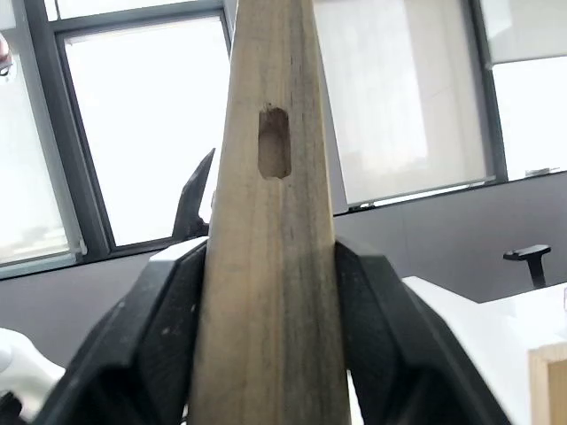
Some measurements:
estimated depth of the spot at pixel [369, 341] (cm) ... 6.4
distance camera to the spot at pixel [217, 385] (cm) ... 7.0
further back: the spot at pixel [287, 328] or the spot at pixel [260, 120] ... spot at pixel [260, 120]
